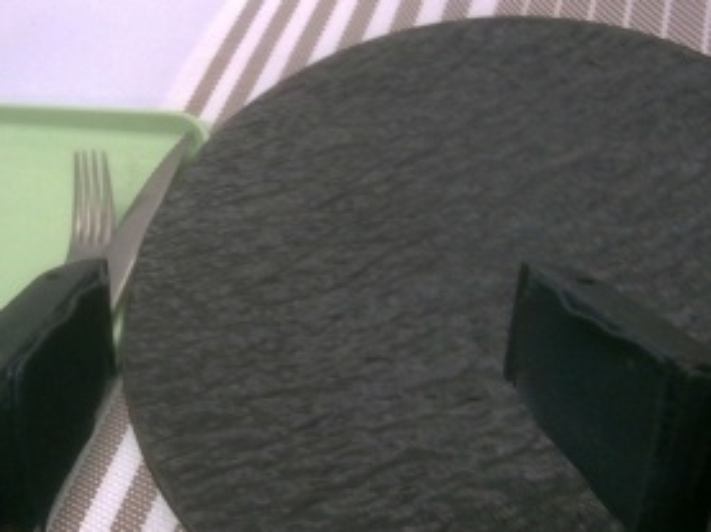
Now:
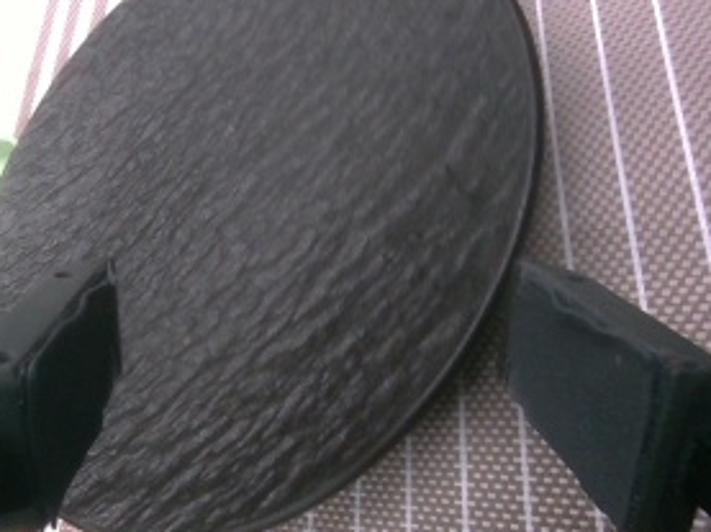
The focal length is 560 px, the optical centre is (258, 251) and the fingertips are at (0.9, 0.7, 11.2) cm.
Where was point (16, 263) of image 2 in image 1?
[186, 256]
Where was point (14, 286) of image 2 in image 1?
[179, 280]
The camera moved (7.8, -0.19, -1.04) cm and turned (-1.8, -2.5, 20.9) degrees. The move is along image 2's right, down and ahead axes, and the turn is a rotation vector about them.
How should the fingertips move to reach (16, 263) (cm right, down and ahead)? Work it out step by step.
Same point in image 1: (186, 256)
Lens distortion: small
Corrected for the turn = (186, 256) rotated by (1.8, 2.5, -20.9) degrees = (214, 260)
Disparity in x = 214 − 16 = 198 px
Pixels from centre = 214 − 258 = -44 px
Depth = (focal length × move right − pixels from centre × move ahead) ÷ disparity = (560 × 7.8 − (-44) × (-1.04)) ÷ 198 = (4368 − 45.76) ÷ 198 = 4322.24 ÷ 198 = 21.8 cm
Right of the camera = (x − centre x) × depth ÷ focal length = (16 − 258) × 21.8 ÷ 560 = -9.4 cm
Down from the camera = (y − centre y) × depth ÷ focal length = (263 − 251) × 21.8 ÷ 560 = 0.5 cm
From the fingertips = (right, down, depth) − fingertips = (-9.4, 0.5, 21.8) − (0.9, 0.7, 11.2) = (-10.3, -0.2, 10.6) cm
Would the fingertips close on that exact spot? no
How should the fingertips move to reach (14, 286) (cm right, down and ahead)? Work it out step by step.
Same point in image 1: (179, 280)
Lens distortion: small
Corrected for the turn = (179, 280) rotated by (1.8, 2.5, -20.9) degrees = (216, 284)
Disparity in x = 216 − 14 = 202 px
Pixels from centre = 216 − 258 = -42 px
Depth = (focal length × move right − pixels from centre × move ahead) ÷ disparity = (560 × 7.8 − (-42) × (-1.04)) ÷ 202 = (4368 − 43.68) ÷ 202 = 4324.32 ÷ 202 = 21.4 cm
Right of the camera = (x − centre x) × depth ÷ focal length = (14 − 258) × 21.4 ÷ 560 = -9.3 cm
Down from the camera = (y − centre y) × depth ÷ focal length = (286 − 251) × 21.4 ÷ 560 = 1.3 cm
From the fingertips = (right, down, depth) − fingertips = (-9.3, 1.3, 21.4) − (0.9, 0.7, 11.2) = (-10.2, 0.6, 10.2) cm
Would the fingertips close on that exact spot? no
